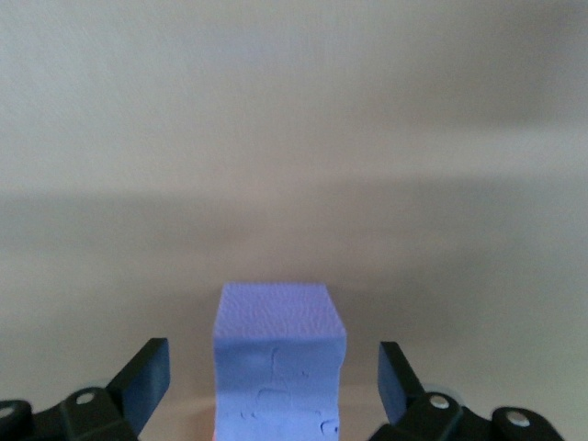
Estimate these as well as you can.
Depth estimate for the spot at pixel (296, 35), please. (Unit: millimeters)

172 millimeters

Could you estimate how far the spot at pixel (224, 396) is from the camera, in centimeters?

14.8 centimeters

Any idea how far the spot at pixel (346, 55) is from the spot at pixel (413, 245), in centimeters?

11.0 centimeters

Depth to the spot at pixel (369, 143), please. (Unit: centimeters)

18.9 centimeters

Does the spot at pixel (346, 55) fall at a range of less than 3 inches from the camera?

No

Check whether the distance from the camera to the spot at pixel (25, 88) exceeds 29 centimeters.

No

